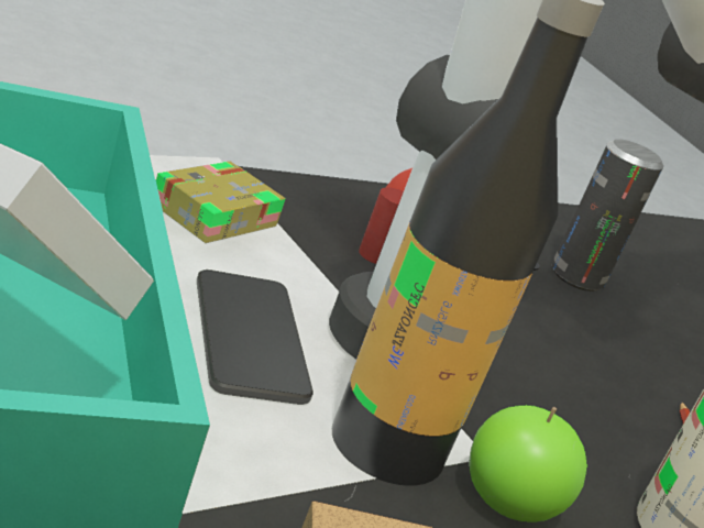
Question: Need to know the nearer one: the box at pixel (218, 200) or the phone at pixel (252, 339).
Answer: the phone

Question: Need to know the nearer one: the bottle at pixel (463, 265) or the can at pixel (606, 215).
Answer: the bottle

Question: Need to know the nearer one: point (501, 101) or point (553, 396).
Answer: point (501, 101)

